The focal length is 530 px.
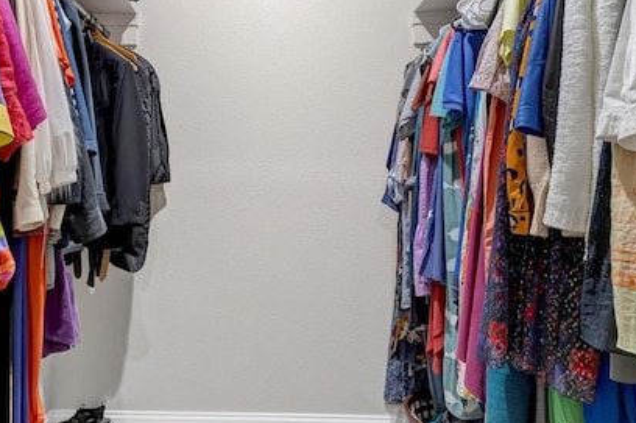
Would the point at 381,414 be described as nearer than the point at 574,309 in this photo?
No

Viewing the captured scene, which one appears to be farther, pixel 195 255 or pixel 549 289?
pixel 195 255

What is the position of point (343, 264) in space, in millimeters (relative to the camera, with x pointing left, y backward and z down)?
(-94, -2109, 208)

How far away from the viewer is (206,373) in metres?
2.06

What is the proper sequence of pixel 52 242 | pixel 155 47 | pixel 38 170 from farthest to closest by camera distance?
pixel 155 47, pixel 52 242, pixel 38 170

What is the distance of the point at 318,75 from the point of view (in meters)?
2.07

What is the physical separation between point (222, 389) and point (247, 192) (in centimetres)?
78

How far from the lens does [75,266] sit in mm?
1579

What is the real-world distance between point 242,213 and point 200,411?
80 centimetres

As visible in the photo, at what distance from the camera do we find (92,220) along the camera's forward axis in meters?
1.17

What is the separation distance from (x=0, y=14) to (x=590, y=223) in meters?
1.01

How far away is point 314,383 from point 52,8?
1.60 m

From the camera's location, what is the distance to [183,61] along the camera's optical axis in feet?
6.60

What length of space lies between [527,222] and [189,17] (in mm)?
1531

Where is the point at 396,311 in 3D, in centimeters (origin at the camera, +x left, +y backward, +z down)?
(-27, -195, 36)

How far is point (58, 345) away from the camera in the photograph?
127 cm

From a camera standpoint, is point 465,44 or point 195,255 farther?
point 195,255

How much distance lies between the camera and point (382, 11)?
6.83ft

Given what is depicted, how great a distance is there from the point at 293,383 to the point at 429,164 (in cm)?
102

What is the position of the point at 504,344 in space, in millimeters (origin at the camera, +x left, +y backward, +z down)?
(-356, -1078, 257)

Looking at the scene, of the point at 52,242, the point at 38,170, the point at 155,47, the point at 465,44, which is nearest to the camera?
the point at 38,170

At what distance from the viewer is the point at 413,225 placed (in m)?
1.77

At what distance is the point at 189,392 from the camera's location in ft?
6.70
